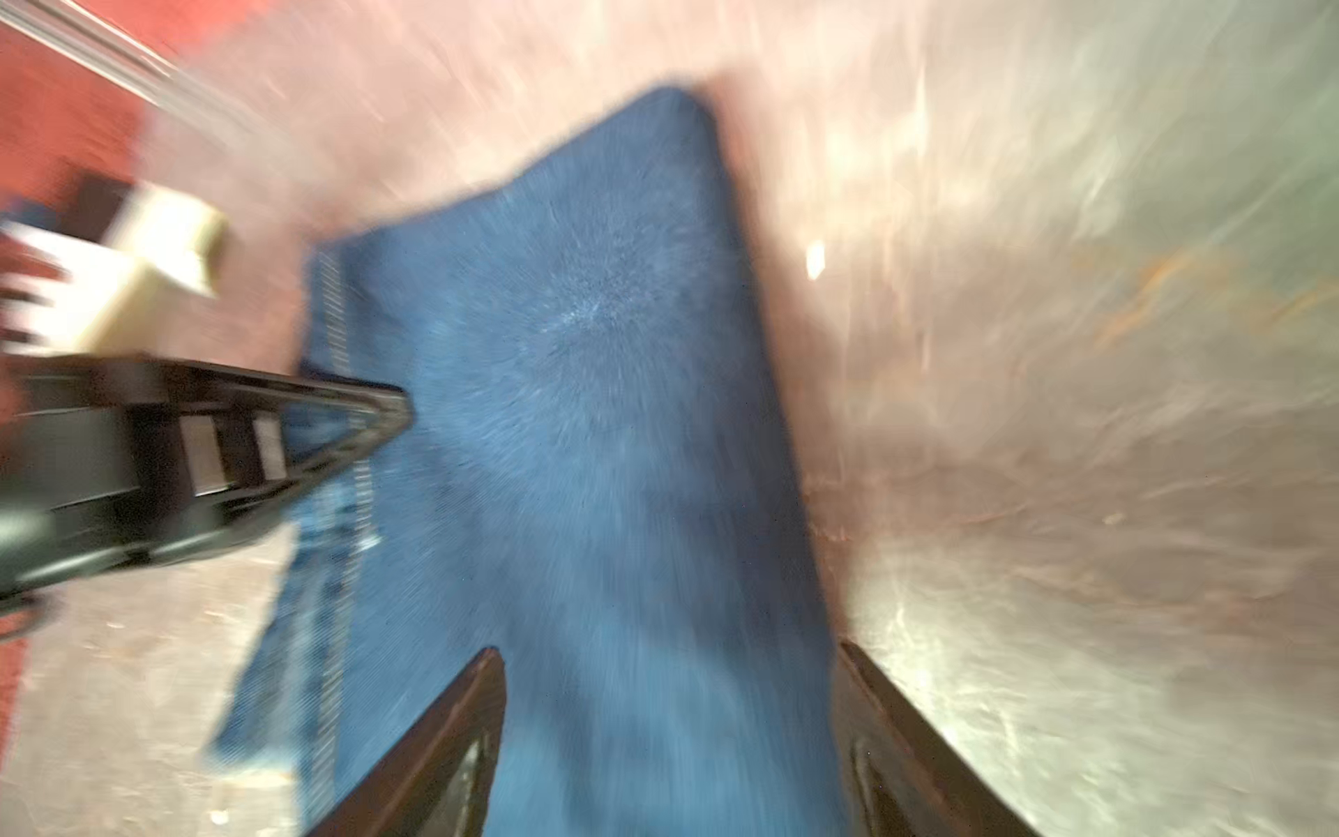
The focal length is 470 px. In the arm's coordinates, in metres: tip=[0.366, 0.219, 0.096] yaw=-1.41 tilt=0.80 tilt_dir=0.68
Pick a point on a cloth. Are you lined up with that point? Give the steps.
Cloth: pixel (574, 524)
Where the gripper would land if lowered vertically: (747, 615)
Offset right in the picture ≈ -0.056 m
Offset up in the picture ≈ 0.026 m
Picture right, in the arm's axes = (cos(yaw), sin(yaw)) = (cos(-1.41), sin(-1.41)) = (0.160, -0.987)
Picture up, in the arm's axes = (-sin(yaw), cos(yaw)) = (0.987, 0.160)
Move = offset right * picture right + offset up * picture up = -0.056 * (0.160, -0.987) + 0.026 * (0.987, 0.160) = (0.017, 0.059) m
Goal = tip + move = (0.366, 0.219) + (0.017, 0.059) = (0.383, 0.278) m
Distance to move = sqrt(0.017^2 + 0.059^2) = 0.061 m
Lined up (within 0.02 m)? 0.061 >= 0.02, so no
